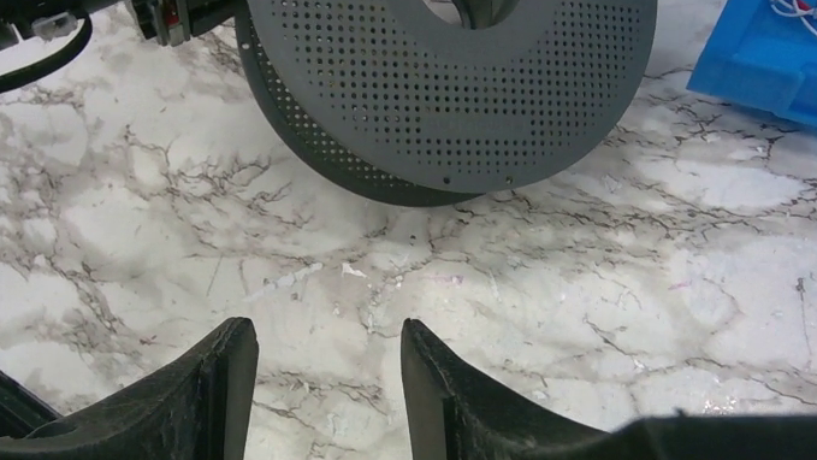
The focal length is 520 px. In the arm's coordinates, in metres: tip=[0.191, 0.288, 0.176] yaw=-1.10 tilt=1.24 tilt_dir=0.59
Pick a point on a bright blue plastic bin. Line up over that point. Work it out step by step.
Bright blue plastic bin: at (771, 69)
Going straight down, the gripper lands at: (434, 388)
Error right in the image ≈ 0.170 m
Error up in the image ≈ 0.125 m
Image right, in the arm's axes = (cos(yaw), sin(yaw)) = (cos(-1.10), sin(-1.10)) = (0.454, -0.891)
Image up, in the arm's axes = (-sin(yaw), cos(yaw)) = (0.891, 0.454)
Move = error right · image right + error up · image up = 0.170 · (0.454, -0.891) + 0.125 · (0.891, 0.454) = (0.189, -0.095) m
Target = tip + move = (0.191, 0.288) + (0.189, -0.095) = (0.380, 0.193) m
Distance to move = √(0.189² + (-0.095)²) = 0.212 m
Lined up before the move (within 0.02 m)? 0.212 ≥ 0.02, so no
